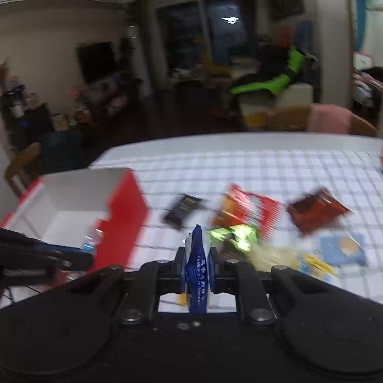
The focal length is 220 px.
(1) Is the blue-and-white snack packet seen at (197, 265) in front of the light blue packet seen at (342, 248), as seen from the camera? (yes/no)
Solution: Yes.
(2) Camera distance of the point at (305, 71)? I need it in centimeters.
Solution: It's 157.6 cm away.
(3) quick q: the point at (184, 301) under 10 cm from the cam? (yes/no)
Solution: No.
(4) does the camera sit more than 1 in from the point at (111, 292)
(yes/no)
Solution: Yes.
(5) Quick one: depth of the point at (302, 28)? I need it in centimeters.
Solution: Roughly 154.2 cm.
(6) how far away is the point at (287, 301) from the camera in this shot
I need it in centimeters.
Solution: 6.3 cm from the camera.
